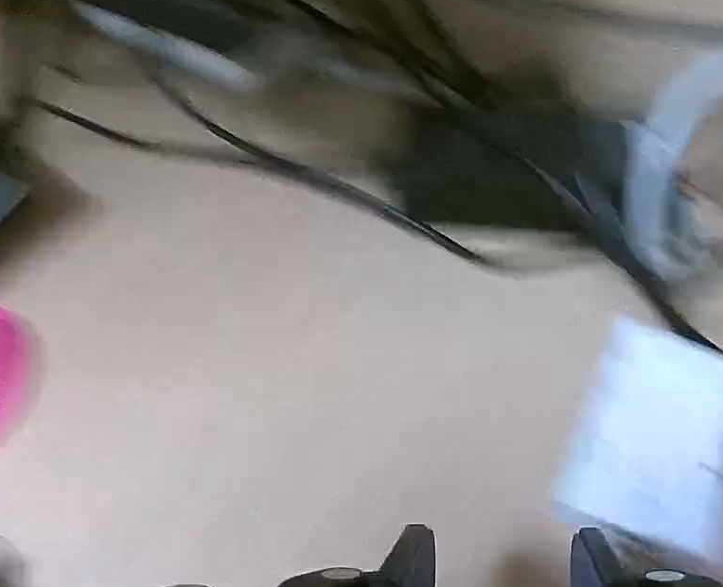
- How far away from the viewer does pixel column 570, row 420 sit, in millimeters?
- 215 millimeters
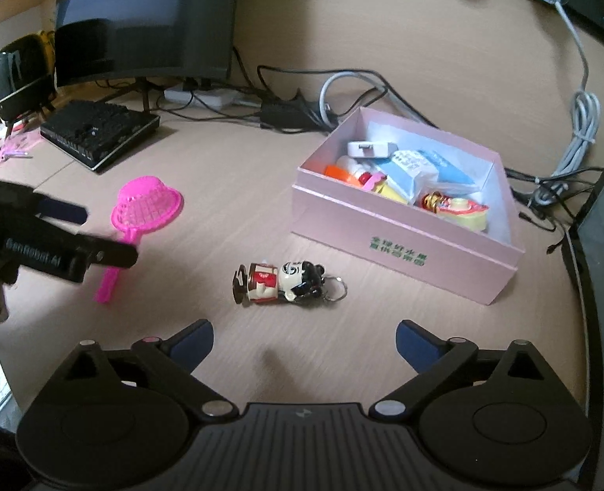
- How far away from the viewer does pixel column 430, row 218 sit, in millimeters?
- 199 millimeters
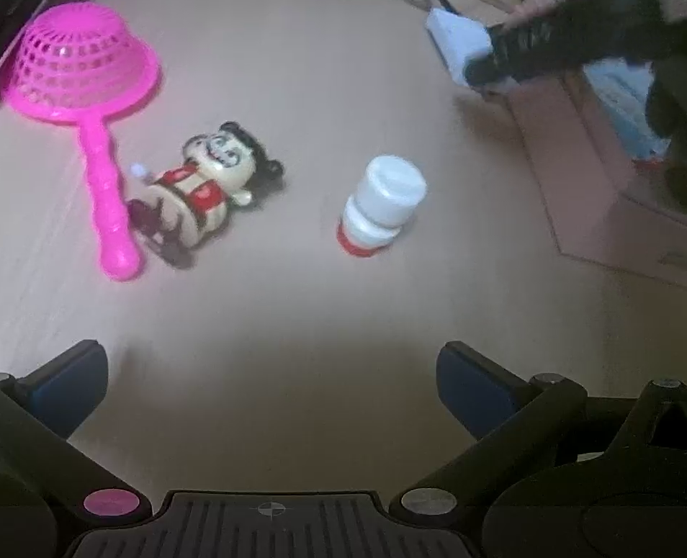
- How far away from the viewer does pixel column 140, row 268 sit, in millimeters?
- 183 millimeters
